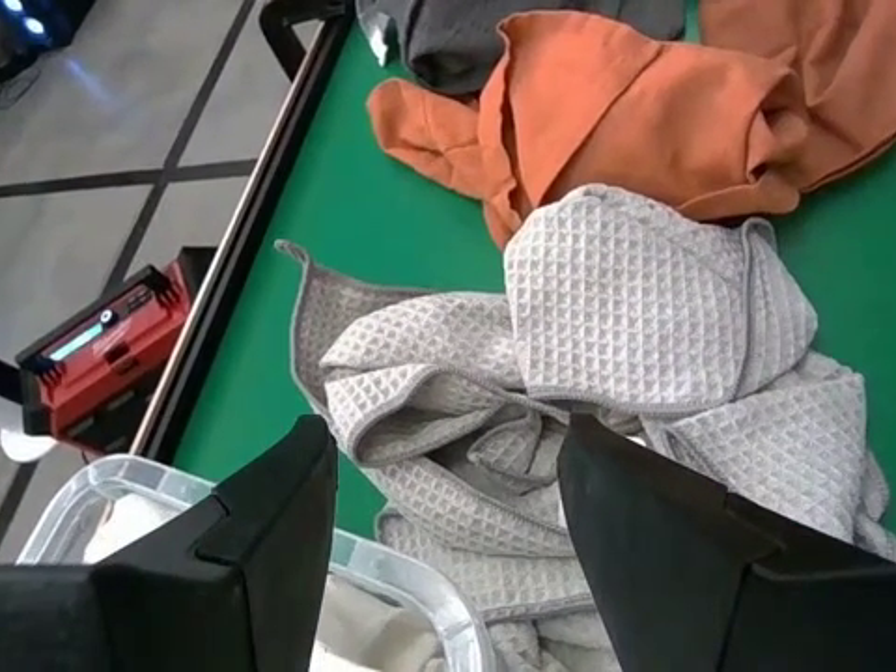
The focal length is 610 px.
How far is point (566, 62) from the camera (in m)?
0.35
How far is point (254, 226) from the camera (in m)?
0.50
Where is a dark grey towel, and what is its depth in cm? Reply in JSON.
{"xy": [448, 38], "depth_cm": 43.3}
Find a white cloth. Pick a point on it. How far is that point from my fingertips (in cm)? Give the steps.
Where the fingertips would meet: at (446, 447), depth ≈ 11.0 cm
White cloth: at (648, 325), depth ≈ 28.8 cm
Forward = object depth − fingertip depth = 28.8 − 11.0 = 17.8 cm
Right of the fingertips ≈ 11.3 cm
Down from the fingertips ≈ -2.7 cm
Distance = √(forward² + right² + down²) = √(17.8² + 11.3² + (-2.7)²) = 21.3 cm
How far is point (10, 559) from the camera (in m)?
1.63
